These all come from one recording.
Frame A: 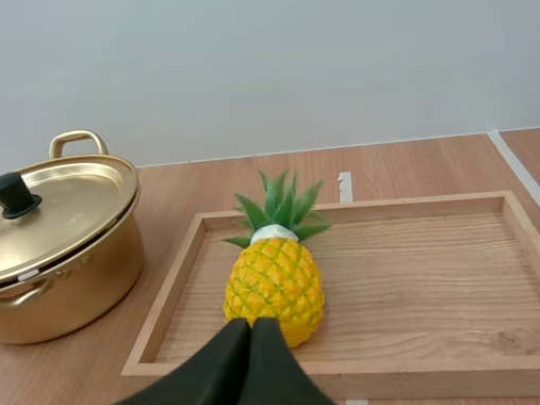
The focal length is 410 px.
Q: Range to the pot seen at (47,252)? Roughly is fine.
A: Around 265 millimetres.
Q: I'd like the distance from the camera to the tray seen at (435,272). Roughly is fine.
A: Around 276 millimetres.
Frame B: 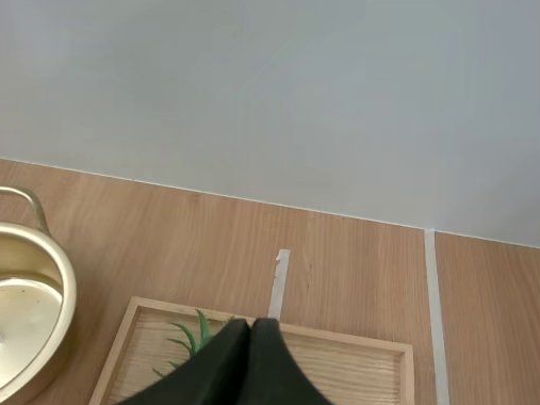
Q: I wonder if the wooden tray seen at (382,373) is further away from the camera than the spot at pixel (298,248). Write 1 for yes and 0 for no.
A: 0
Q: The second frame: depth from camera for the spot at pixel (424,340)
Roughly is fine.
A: Around 392 millimetres.
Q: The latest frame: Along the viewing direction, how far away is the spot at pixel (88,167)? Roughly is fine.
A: Around 491 millimetres.
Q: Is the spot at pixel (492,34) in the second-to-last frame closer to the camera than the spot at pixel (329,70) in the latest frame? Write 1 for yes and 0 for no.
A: 0
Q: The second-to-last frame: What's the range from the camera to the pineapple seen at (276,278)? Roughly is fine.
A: Around 221 millimetres.
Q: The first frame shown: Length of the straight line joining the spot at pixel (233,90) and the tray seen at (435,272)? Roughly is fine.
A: Around 289 millimetres.
